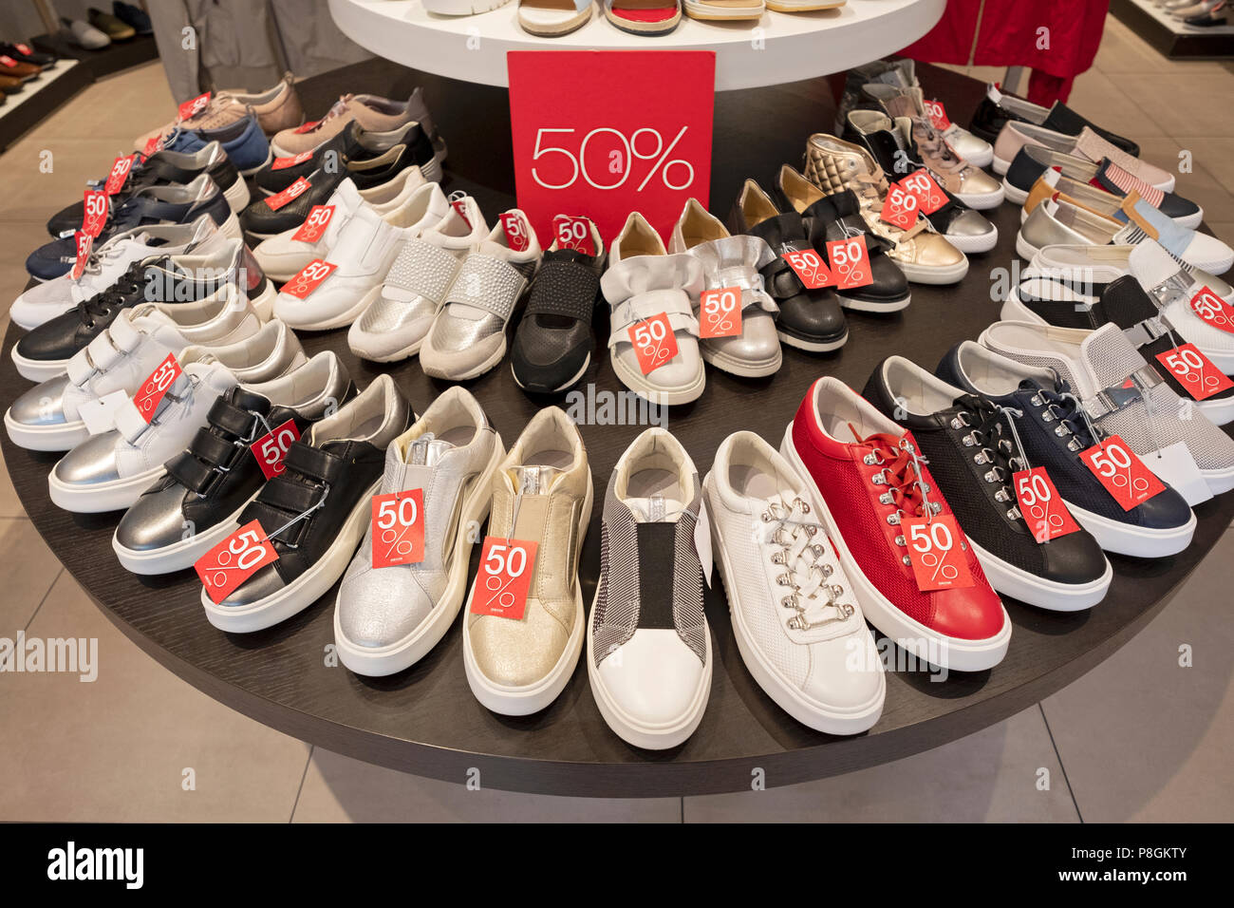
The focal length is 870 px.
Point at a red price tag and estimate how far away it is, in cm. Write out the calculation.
Location: (504, 577)
Opposite edges: (494, 614), (514, 539)
Size in the image = sqrt((514 - 494)^2 + (614 - 539)^2) = 78 px
Actual size: about 5.7 cm
Depth = focal length * actual size / size in the image = 870 * 5.7 / 78 = 63.6 cm
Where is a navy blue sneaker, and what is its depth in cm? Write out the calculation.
Location: (1061, 452)
Opposite edges: (958, 344), (1175, 554)
Size in the image = sqrt((1175 - 958)^2 + (554 - 344)^2) = 302 px
Actual size: about 24.4 cm
Depth = focal length * actual size / size in the image = 870 * 24.4 / 302 = 70.3 cm
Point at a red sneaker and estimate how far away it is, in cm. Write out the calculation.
Location: (876, 539)
Opposite edges: (810, 388), (978, 670)
Size in the image = sqrt((978 - 810)^2 + (670 - 388)^2) = 328 px
Actual size: about 25.2 cm
Depth = focal length * actual size / size in the image = 870 * 25.2 / 328 = 66.8 cm
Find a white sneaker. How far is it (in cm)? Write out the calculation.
Location: (655, 616)
Opposite edges: (648, 747), (653, 428)
Size in the image = sqrt((653 - 648)^2 + (747 - 428)^2) = 319 px
Actual size: about 23.0 cm
Depth = focal length * actual size / size in the image = 870 * 23.0 / 319 = 62.7 cm
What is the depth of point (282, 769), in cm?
91.7
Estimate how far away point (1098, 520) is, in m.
0.692
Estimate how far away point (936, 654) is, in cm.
62.1
